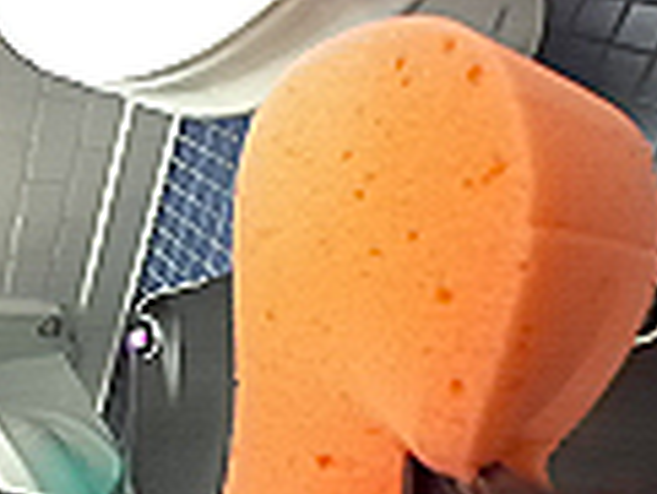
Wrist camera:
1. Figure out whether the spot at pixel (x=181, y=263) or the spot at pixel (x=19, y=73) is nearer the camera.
The spot at pixel (x=19, y=73).
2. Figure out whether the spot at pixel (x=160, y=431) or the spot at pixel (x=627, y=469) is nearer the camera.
The spot at pixel (x=627, y=469).
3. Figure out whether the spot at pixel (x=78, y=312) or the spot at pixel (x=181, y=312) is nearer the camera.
The spot at pixel (x=181, y=312).
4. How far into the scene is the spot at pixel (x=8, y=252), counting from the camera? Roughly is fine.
937 mm.
